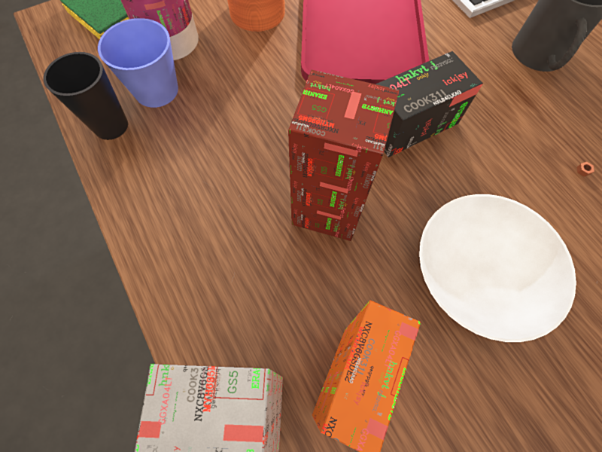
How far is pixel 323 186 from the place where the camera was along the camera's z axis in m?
0.359

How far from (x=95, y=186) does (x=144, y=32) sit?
0.713 ft

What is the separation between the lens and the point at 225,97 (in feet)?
1.795

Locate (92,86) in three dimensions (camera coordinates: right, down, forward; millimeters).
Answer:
(-238, -159, 429)

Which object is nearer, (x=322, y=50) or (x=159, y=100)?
(x=159, y=100)

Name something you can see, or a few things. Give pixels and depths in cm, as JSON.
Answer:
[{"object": "nut", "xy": [587, 167], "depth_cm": 50.1}, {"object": "bowl", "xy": [497, 268], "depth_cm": 44.5}, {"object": "box", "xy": [336, 151], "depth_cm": 30.1}]

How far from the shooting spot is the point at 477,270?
44.3cm

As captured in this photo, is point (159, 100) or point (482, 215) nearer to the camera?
point (482, 215)

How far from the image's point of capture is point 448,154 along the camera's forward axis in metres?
0.512

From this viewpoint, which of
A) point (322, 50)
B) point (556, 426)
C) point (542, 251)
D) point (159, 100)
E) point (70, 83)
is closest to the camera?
point (556, 426)

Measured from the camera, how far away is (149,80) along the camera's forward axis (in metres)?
0.484

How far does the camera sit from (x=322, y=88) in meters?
0.311

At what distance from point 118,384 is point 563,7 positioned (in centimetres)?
121.3

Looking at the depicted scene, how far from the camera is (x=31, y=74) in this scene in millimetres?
1433

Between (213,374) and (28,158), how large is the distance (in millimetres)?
1433

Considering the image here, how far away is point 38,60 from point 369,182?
562mm

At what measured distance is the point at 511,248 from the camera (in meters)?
0.453

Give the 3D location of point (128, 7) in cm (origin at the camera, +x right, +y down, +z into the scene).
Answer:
(-23.0, -29.1, 50.1)
